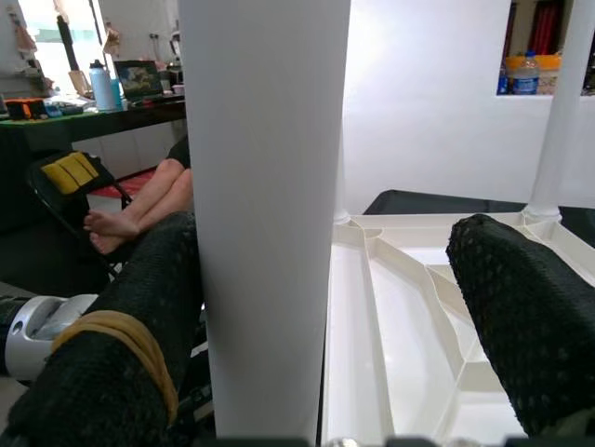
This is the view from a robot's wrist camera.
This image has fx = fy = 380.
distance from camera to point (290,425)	9.5 cm
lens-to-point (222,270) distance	8.0 cm
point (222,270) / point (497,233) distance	6.2 cm
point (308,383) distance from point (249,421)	1.9 cm
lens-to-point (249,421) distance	9.6 cm
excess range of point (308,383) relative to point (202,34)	2.6 cm
